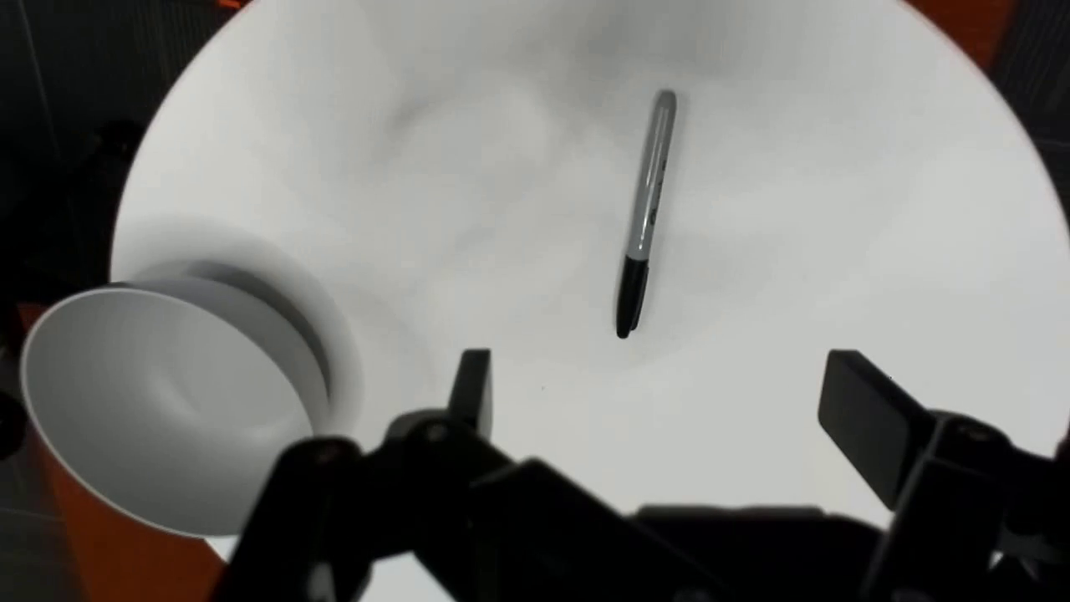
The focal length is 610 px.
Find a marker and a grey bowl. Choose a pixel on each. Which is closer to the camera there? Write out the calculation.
Marker: pixel (648, 201), depth ≈ 32.6 cm
Grey bowl: pixel (168, 401), depth ≈ 41.1 cm
Depths: 32.6 < 41.1
Answer: marker
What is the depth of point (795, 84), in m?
0.29
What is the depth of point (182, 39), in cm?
103.4
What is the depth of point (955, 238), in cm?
31.9
